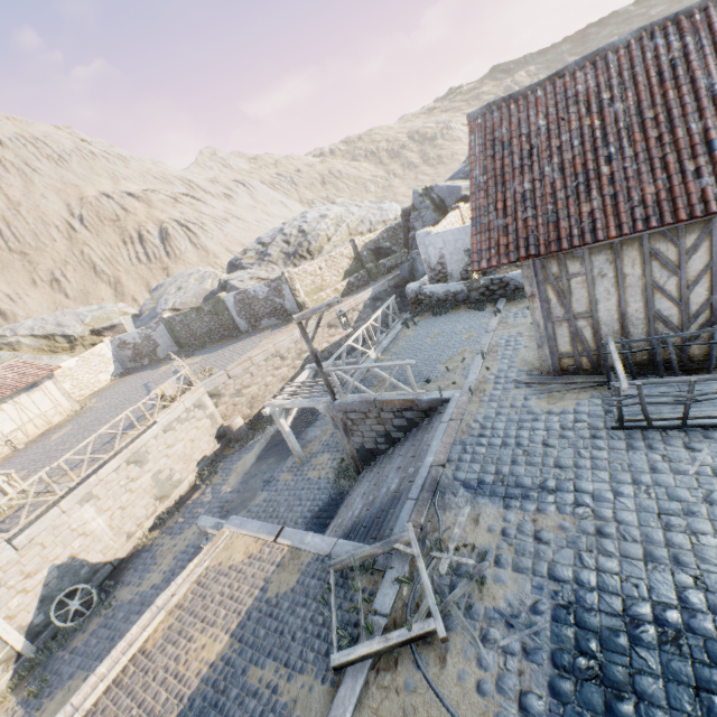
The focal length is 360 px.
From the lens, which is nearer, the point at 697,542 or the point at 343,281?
the point at 697,542

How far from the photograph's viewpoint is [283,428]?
1407 cm

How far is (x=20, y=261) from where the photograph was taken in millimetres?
51312

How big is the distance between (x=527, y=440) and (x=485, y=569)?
2746 millimetres

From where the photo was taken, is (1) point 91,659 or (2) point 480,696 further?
(1) point 91,659

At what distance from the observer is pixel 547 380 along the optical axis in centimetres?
820

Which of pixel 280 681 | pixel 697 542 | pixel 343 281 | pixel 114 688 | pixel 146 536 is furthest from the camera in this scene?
pixel 343 281

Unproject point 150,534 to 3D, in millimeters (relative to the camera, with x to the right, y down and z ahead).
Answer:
(-8365, 7102, 14430)

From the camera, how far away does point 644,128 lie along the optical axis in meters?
6.52

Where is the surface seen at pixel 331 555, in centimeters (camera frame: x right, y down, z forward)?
(-48, 343, 626)

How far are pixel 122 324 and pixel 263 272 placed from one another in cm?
1360

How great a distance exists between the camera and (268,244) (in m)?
34.3

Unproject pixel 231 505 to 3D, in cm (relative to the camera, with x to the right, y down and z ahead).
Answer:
(-502, 582, 1416)

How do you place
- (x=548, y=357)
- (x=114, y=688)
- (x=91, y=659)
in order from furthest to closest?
(x=91, y=659) > (x=548, y=357) > (x=114, y=688)

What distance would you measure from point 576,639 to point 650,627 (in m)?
0.76

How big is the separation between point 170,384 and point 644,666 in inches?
707

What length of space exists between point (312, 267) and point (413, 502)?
20709mm

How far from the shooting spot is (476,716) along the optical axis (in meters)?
3.76

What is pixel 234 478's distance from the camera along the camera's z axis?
15.8 meters

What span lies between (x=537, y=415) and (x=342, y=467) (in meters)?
8.17

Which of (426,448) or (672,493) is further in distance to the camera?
(426,448)

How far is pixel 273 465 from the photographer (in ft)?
51.2

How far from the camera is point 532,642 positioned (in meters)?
4.14
